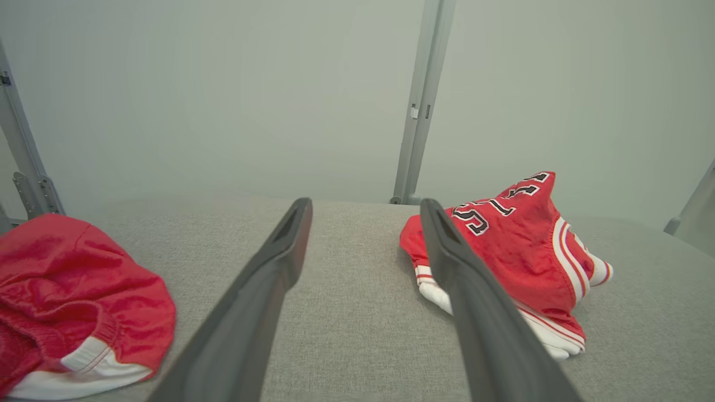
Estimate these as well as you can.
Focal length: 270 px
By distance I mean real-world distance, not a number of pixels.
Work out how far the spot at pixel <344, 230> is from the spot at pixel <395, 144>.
0.409m
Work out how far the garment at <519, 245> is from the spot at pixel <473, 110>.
0.552m
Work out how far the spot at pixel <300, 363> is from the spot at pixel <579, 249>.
0.290m
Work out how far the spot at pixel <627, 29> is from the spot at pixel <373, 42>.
0.638m
